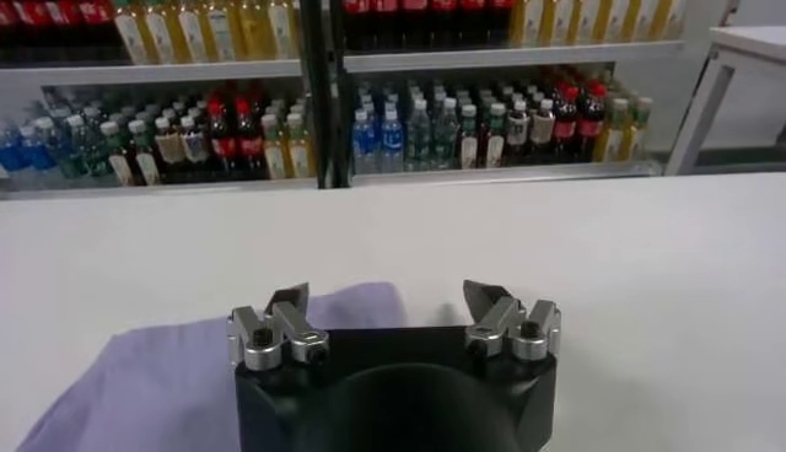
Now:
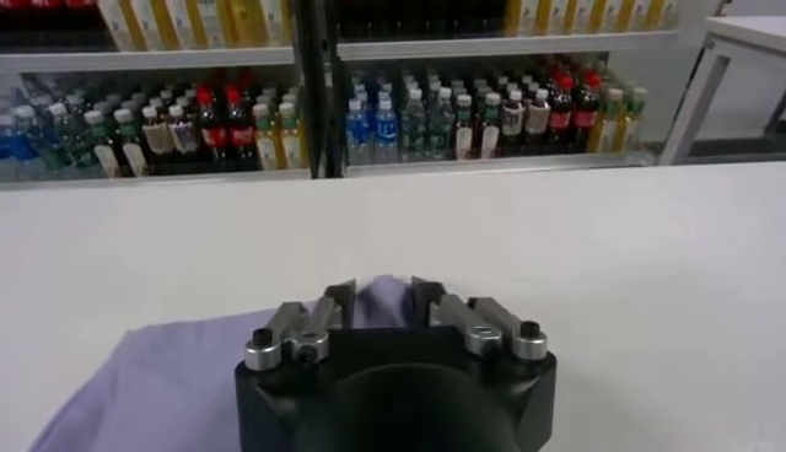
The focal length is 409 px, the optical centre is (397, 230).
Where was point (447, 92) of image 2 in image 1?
[452, 103]
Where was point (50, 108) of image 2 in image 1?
[68, 120]
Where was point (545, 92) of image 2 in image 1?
[550, 102]
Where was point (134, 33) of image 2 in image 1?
[149, 48]
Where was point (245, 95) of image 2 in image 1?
[254, 106]
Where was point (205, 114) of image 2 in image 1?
[215, 125]
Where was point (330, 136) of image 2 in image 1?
[337, 146]
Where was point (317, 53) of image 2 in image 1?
[324, 65]
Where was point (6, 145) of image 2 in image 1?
[27, 155]
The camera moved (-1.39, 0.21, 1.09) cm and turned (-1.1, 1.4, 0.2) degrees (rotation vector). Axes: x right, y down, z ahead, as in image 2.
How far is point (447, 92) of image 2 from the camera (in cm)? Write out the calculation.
In image 1: (452, 103)
Lens distortion: small
Without the rotation = (452, 103) rotated by (1.1, -1.4, -0.2) degrees = (442, 95)
Shift in x = 442 − 447 = -5 px, too small to triangulate
Depth by eye ≈ 109.4 cm
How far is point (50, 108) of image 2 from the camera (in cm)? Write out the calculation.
In image 1: (68, 120)
Lens distortion: small
Without the rotation = (68, 120) rotated by (1.1, -1.4, -0.2) degrees = (49, 110)
Shift in y = 110 − 108 = 2 px, too small to triangulate
Depth by eye ≈ 103.2 cm
